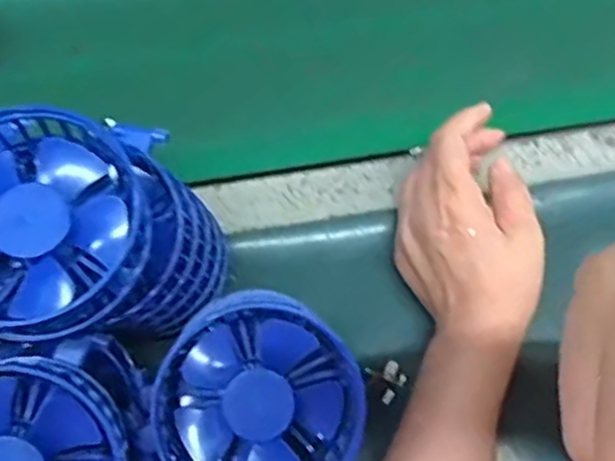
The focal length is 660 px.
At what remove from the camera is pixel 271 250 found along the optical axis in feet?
1.388

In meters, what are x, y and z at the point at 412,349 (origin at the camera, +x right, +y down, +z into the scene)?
(0.064, 0.073, 0.405)

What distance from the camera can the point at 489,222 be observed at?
0.370 metres

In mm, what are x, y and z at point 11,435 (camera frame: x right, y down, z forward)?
(-117, 81, 259)

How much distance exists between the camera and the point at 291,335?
1.026 ft

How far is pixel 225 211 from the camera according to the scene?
439 millimetres

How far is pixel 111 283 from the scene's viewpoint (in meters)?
0.259

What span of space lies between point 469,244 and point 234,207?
158 mm

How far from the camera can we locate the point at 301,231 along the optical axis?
0.427 meters

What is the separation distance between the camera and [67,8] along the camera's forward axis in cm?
53.0

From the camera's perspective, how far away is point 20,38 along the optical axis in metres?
0.511

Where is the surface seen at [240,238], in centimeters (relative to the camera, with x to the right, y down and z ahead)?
(-4.4, 0.6, 42.8)

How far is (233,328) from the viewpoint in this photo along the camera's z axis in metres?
0.307

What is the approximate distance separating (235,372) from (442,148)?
181mm

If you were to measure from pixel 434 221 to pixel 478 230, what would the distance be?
0.083 ft

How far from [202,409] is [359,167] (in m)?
0.208
